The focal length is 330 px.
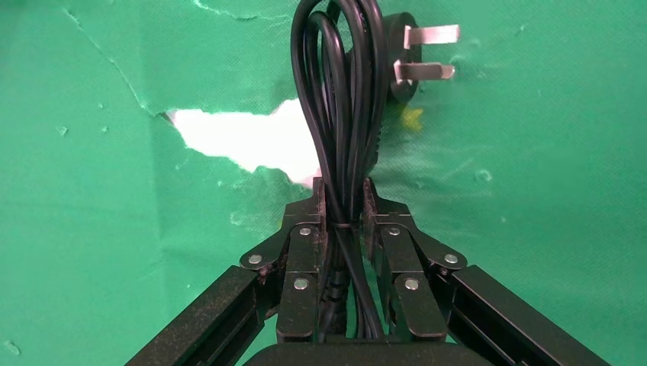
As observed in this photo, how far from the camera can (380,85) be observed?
0.128 m

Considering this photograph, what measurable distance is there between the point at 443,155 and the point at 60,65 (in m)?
0.238

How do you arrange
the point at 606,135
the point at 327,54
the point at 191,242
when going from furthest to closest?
the point at 191,242 > the point at 606,135 > the point at 327,54

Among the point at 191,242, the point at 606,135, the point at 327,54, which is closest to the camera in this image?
the point at 327,54

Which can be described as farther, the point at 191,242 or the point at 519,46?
the point at 191,242

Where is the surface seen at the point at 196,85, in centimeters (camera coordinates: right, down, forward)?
(-7.4, -5.9, 19.2)

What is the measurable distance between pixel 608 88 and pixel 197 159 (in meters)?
0.215

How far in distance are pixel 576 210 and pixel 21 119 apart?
1.108 ft

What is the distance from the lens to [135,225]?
217 mm

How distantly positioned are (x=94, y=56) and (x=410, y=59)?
18.8 centimetres

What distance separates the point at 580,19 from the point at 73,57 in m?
0.278

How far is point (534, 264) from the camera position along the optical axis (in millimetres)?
172

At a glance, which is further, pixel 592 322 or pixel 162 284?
pixel 162 284

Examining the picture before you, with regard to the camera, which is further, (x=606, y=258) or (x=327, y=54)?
(x=606, y=258)

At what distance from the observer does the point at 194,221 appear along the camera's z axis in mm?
208

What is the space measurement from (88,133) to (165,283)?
0.109 m

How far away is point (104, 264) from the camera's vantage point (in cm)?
22.9

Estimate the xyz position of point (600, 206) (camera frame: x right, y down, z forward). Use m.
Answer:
(0.136, 0.009, 0.161)

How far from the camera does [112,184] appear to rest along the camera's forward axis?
8.47 inches

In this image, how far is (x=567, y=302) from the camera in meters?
0.173

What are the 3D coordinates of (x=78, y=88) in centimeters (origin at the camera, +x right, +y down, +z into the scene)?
(-15.5, -6.2, 20.8)

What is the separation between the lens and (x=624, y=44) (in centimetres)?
14.8

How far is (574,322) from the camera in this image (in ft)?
0.571
